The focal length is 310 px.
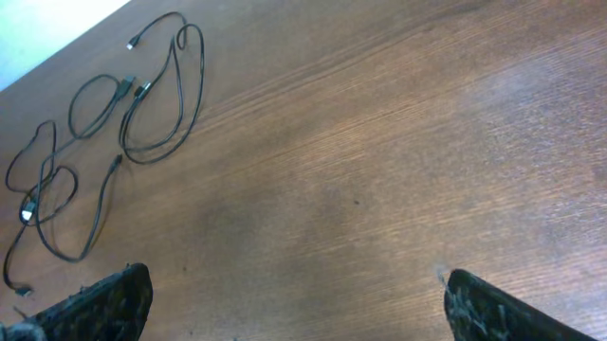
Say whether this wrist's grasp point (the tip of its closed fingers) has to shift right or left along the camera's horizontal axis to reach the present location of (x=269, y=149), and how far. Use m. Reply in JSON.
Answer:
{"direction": "left", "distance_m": 0.033}

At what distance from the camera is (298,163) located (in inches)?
12.05

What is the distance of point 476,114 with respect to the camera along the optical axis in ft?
0.82

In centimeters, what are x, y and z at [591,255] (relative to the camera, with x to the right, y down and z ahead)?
(18.0, 5.3, 18.9)

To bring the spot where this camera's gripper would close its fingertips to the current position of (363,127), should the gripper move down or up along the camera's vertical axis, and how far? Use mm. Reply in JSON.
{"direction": "up", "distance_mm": 75}

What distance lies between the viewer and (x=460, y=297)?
86 mm

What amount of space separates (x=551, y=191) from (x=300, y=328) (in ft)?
0.69

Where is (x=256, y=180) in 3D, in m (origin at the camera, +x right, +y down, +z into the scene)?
(-0.046, 0.011, 0.321)

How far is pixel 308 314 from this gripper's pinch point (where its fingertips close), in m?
0.17

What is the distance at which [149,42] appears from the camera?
0.53 m

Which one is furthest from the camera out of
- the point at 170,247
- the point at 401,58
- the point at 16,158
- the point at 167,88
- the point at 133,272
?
the point at 16,158

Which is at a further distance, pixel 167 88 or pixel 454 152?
pixel 167 88

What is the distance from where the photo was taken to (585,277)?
0.614 ft

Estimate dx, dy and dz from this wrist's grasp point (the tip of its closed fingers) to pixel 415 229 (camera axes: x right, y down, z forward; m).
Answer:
(0.089, 0.012, 0.143)

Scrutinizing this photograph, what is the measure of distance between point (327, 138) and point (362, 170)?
0.165ft

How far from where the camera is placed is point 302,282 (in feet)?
0.86

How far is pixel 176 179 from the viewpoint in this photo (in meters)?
0.37

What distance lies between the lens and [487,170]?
0.23m

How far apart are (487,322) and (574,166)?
0.20 m

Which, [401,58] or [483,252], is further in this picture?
[401,58]

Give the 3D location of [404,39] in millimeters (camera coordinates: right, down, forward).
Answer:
(103, -130, 306)

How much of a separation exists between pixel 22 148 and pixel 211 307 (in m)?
0.57

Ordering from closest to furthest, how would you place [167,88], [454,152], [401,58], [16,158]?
1. [454,152]
2. [401,58]
3. [167,88]
4. [16,158]

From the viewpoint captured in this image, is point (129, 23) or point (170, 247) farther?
point (129, 23)

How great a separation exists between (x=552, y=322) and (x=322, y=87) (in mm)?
291

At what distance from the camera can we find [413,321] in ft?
0.71

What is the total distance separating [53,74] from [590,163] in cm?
88.5
